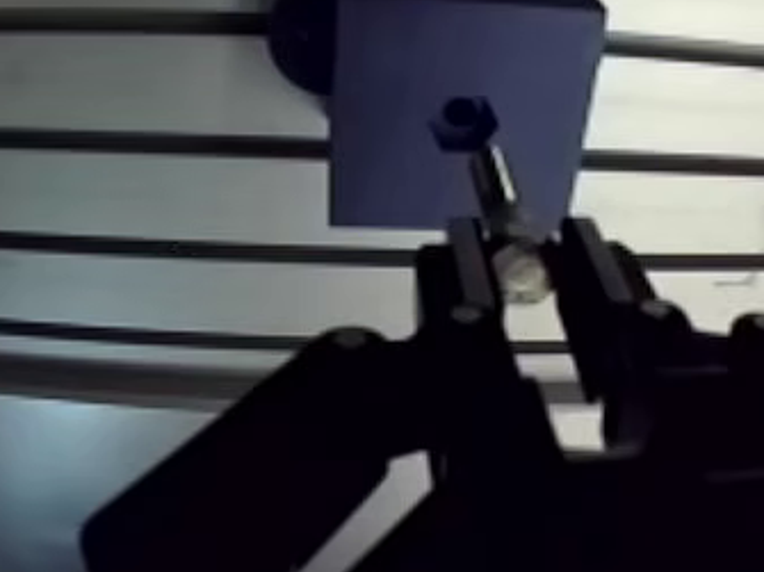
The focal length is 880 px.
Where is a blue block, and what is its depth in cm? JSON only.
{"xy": [470, 17], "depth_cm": 23.4}
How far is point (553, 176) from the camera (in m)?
0.259
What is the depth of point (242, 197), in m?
0.343
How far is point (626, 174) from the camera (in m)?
0.344
